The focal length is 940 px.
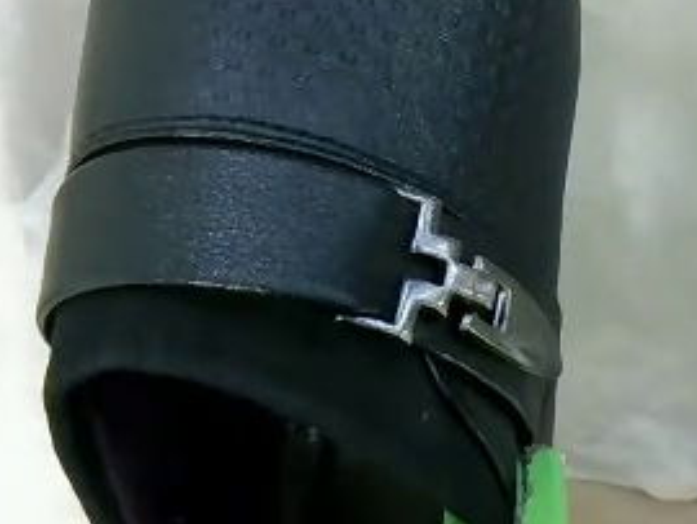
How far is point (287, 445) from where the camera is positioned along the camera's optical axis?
0.15m

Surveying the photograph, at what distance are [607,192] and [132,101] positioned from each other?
0.23m

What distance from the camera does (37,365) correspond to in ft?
0.80

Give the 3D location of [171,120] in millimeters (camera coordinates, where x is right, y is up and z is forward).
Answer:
(-24, 19, 125)

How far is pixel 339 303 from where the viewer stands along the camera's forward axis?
116 millimetres

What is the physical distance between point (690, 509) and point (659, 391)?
43 millimetres

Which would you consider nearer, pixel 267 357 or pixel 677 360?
pixel 267 357

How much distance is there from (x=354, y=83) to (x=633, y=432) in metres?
0.23

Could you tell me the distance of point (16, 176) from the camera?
0.764 feet

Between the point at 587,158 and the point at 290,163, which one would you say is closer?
the point at 290,163

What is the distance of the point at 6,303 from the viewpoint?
0.24 metres

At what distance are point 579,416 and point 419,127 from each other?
0.737 feet

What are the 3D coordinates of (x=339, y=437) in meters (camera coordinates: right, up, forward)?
(-0.001, -0.022, 0.115)

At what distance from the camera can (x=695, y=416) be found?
293 millimetres

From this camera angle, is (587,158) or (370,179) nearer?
(370,179)

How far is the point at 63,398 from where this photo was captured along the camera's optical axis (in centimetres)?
12.3

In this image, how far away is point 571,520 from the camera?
297 millimetres

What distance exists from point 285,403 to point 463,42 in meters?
0.06

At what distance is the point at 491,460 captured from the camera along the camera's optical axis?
12.3cm

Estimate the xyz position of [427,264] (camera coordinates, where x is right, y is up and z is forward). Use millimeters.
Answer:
(10, 0, 124)

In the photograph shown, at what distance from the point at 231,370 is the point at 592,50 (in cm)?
23.2
